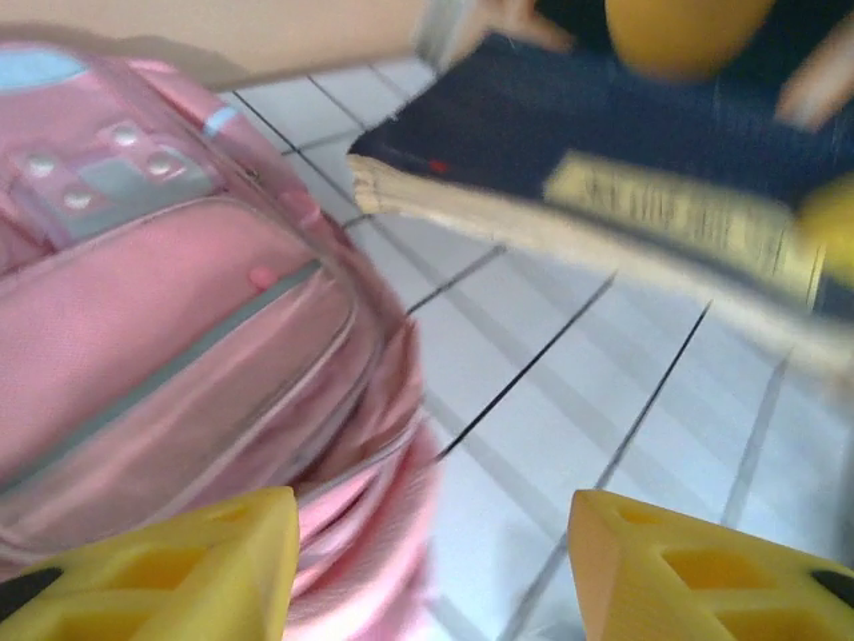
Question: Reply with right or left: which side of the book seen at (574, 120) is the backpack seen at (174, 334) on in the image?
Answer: Left.

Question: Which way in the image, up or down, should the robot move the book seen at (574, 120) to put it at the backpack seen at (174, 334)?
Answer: Down.

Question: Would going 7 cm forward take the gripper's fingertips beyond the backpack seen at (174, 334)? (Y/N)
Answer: N.

